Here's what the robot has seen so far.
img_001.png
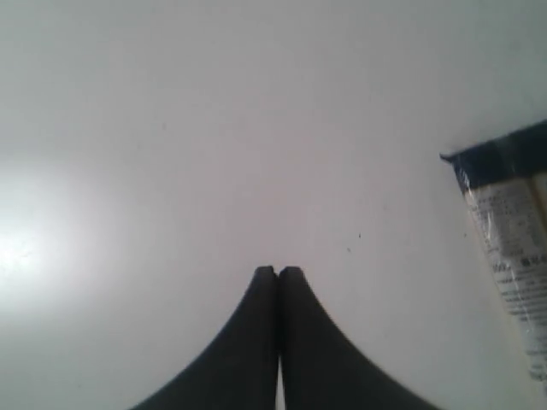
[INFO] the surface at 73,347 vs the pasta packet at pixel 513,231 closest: The pasta packet at pixel 513,231
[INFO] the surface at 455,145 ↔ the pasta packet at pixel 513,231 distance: 83 mm
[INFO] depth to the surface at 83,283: 523 mm
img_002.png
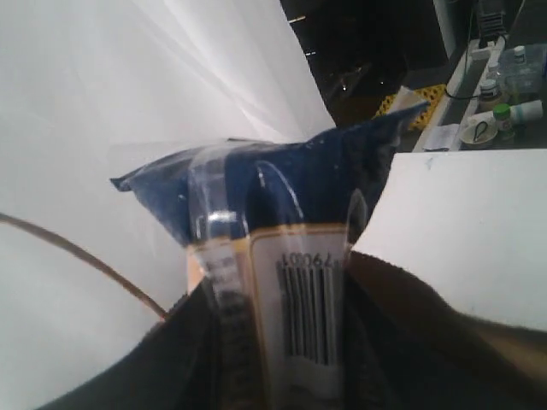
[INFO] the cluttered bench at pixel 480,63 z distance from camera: 2130 mm
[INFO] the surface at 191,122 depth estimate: 568 mm
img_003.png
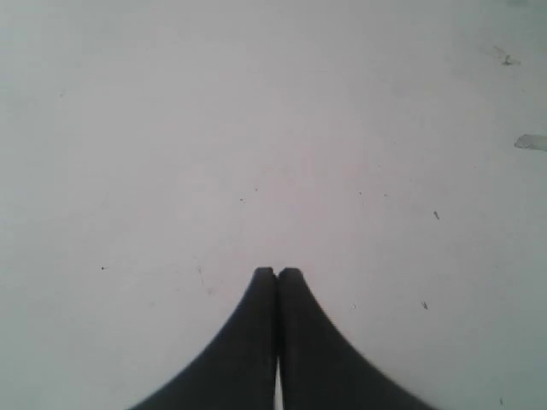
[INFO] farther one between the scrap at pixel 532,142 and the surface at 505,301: The scrap at pixel 532,142
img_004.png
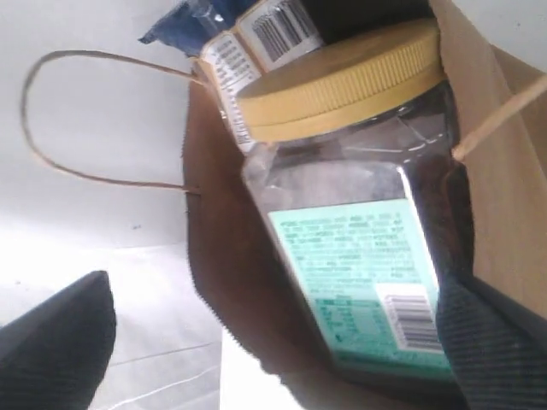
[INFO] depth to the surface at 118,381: 561 mm
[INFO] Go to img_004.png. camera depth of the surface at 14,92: 474 mm
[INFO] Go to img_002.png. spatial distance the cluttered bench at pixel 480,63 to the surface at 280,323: 2380 mm
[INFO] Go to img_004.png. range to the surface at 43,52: 503 mm
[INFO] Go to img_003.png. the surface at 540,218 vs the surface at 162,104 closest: The surface at 540,218
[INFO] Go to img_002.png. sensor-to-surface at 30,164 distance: 426 mm
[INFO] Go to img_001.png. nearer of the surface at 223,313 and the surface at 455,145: The surface at 455,145
